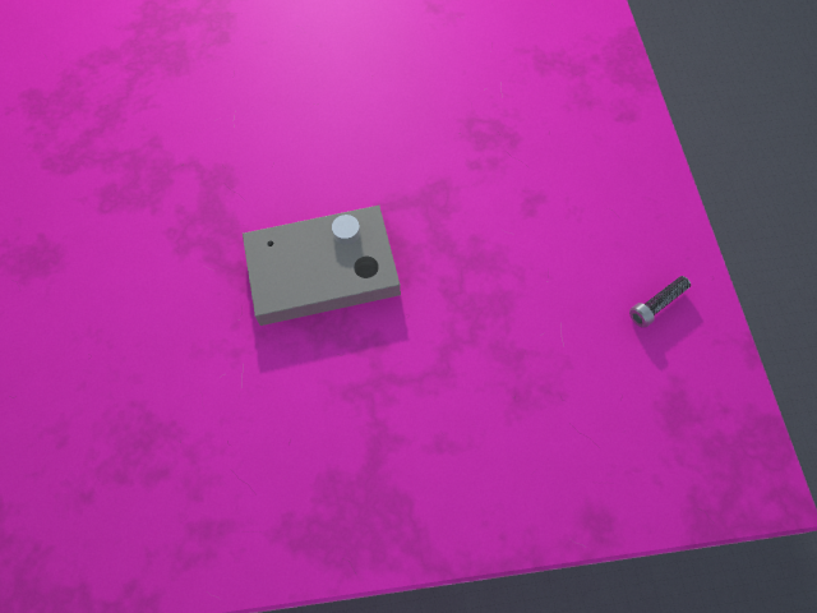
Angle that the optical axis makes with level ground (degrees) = 66
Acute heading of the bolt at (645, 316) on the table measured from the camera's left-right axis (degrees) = 37
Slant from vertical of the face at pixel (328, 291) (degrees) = 89
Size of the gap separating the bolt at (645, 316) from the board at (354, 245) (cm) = 15.0
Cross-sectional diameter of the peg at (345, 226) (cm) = 1.8
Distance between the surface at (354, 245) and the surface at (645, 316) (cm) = 19.3
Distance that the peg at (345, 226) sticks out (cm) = 0.9
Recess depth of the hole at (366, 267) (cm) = 1.4
